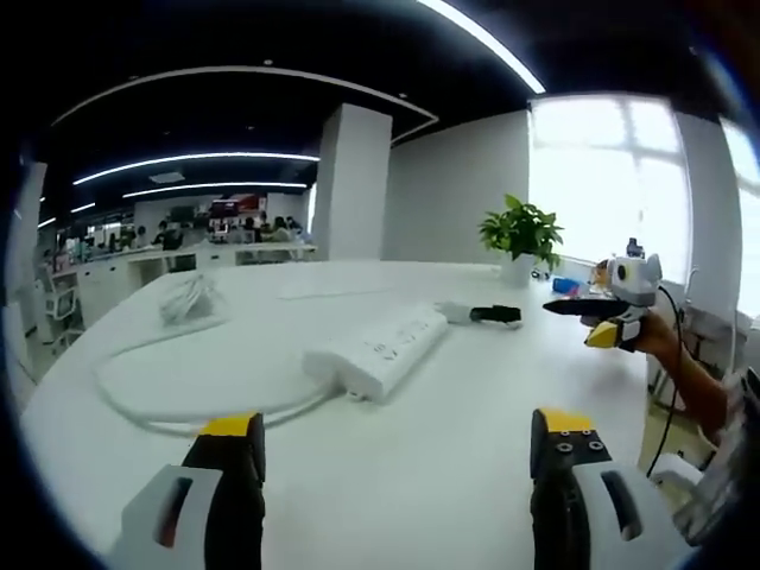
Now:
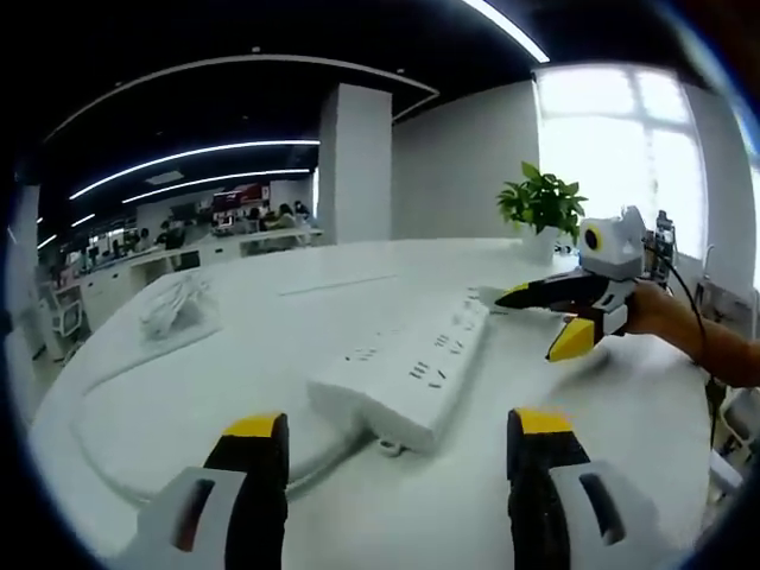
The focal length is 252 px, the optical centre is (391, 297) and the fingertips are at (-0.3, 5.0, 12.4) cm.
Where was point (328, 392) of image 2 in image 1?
[319, 357]
